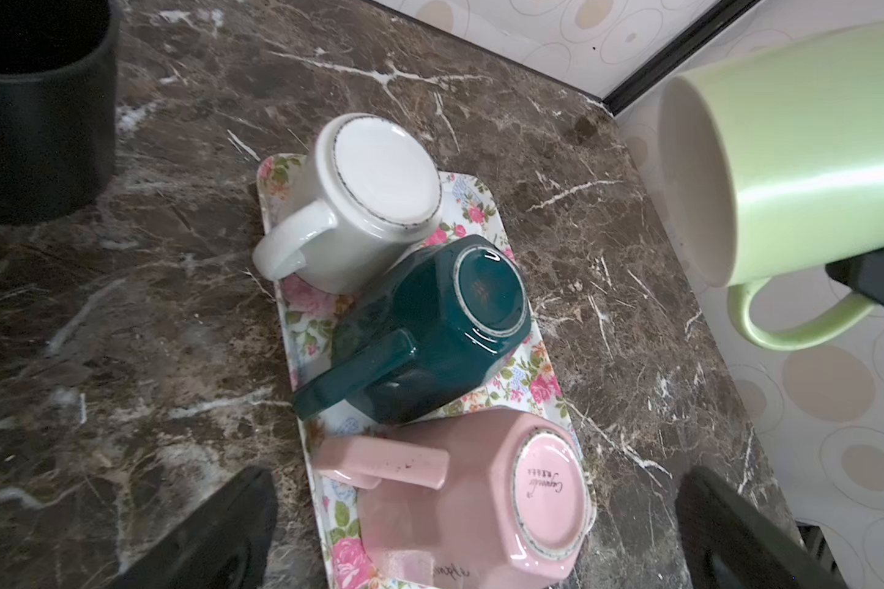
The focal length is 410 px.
**Question:** Trimming the picture from its left side, which would disappear sooner: the teal mug at (437, 325) or the green mug at (837, 144)?
**Answer:** The teal mug.

**Question:** If this photo were flipped horizontally, left to right, would the teal mug at (437, 325) be on the left or right side of the green mug at (837, 144)?
**Answer:** Right.

**Question:** In a left-right mirrored copy of the photo, which side of the white mug at (364, 200) is the black mug at (5, 14) on, right or left?
**Answer:** Right.

**Question:** In pixel coordinates, is x of the white mug at (364, 200) minus x of the black mug at (5, 14) positive or negative?
**Answer:** Positive.

